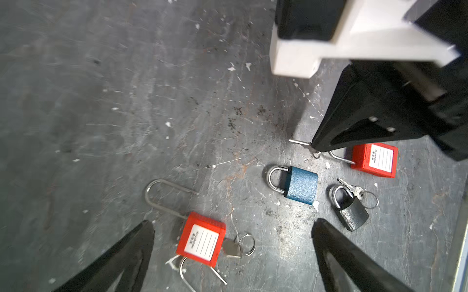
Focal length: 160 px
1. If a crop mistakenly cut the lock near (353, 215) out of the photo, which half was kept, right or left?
left
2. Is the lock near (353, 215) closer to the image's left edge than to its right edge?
no
